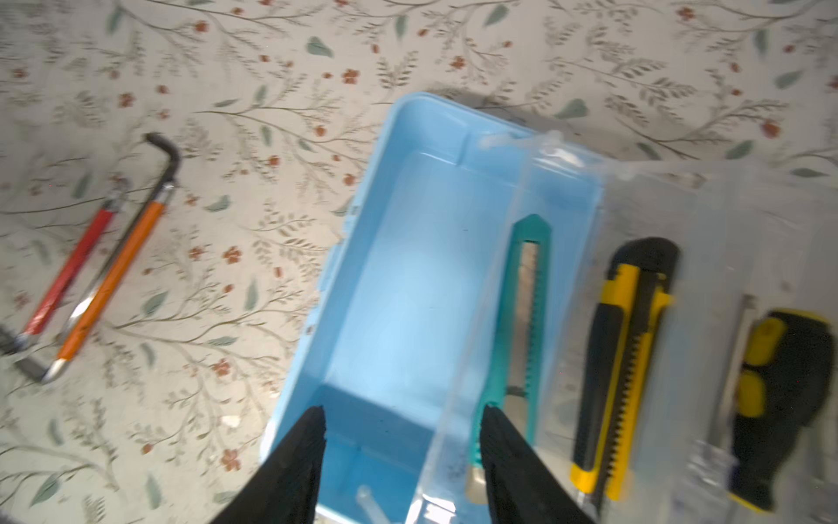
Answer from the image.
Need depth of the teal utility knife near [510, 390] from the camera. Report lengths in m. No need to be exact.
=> 0.17 metres
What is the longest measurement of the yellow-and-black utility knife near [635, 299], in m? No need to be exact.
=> 0.14 metres
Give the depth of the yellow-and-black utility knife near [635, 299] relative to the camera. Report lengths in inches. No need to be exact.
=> 7 inches
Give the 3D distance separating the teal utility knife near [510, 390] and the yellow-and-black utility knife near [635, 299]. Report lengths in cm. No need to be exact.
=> 9 centimetres
